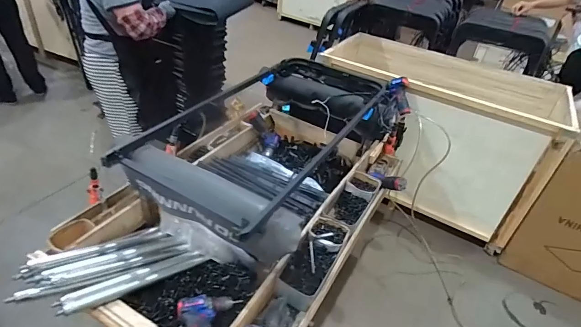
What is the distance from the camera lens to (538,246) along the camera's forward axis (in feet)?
5.994

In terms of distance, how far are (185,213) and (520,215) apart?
1.673 metres

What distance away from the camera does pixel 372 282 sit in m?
2.076

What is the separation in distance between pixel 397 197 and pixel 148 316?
1.634 metres

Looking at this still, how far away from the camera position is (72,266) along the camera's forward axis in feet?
3.229

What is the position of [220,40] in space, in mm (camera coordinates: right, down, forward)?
(-461, -809, 2362)

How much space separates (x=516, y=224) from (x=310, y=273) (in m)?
1.365

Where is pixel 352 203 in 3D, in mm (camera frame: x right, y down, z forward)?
(236, 151, 1360)

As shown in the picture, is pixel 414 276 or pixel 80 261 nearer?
pixel 80 261

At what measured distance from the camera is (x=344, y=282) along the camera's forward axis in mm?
1763

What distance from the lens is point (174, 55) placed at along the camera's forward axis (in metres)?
2.109

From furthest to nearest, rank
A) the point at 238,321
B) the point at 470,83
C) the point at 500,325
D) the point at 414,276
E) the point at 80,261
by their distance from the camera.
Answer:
the point at 470,83, the point at 414,276, the point at 500,325, the point at 80,261, the point at 238,321

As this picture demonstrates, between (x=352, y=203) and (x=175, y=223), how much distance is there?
0.642 meters

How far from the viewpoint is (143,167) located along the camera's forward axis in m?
1.054

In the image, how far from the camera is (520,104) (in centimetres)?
207.3

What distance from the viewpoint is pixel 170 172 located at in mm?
1093

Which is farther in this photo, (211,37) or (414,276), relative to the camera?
(211,37)

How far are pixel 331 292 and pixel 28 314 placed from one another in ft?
4.202

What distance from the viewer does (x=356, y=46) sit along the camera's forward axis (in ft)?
7.908

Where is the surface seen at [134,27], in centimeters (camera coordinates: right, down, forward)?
(-67.1, -58.3, 154.1)

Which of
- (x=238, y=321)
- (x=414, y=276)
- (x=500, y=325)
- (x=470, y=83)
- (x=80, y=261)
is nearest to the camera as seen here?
(x=238, y=321)

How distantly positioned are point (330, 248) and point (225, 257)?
0.334 m

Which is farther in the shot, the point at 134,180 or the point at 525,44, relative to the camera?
the point at 525,44
